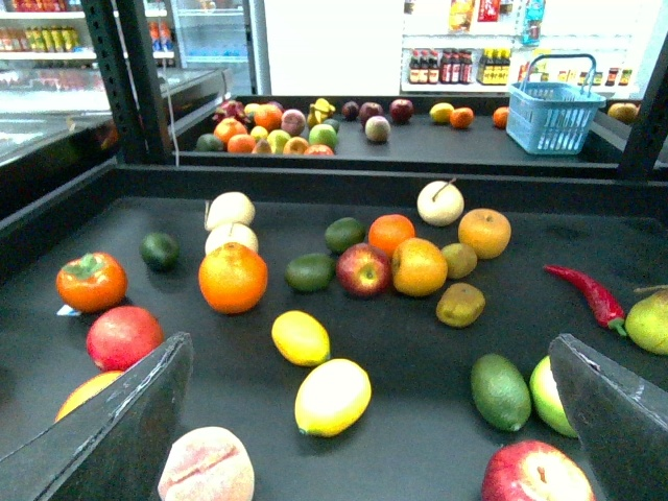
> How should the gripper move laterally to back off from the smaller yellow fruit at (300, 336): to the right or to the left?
Right.
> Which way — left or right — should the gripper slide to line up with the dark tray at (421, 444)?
Right.
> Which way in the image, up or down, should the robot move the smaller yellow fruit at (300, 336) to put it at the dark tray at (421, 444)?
Down.
